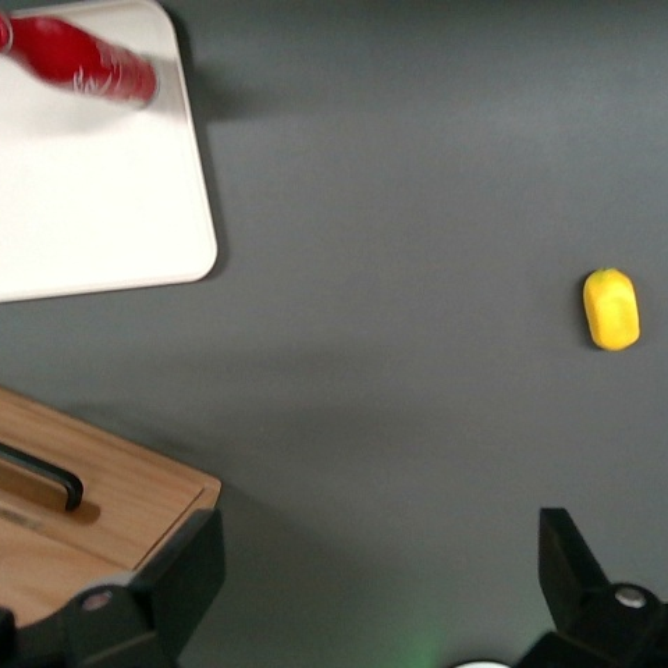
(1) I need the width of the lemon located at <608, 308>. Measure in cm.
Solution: 4.8 cm.
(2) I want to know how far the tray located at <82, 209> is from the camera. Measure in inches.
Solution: 21.8 in.
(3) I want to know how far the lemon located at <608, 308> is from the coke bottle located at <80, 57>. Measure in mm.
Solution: 490 mm.
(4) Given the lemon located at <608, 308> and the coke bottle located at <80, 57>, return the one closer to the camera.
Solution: The coke bottle.
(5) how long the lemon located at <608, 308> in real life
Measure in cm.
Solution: 8.1 cm.
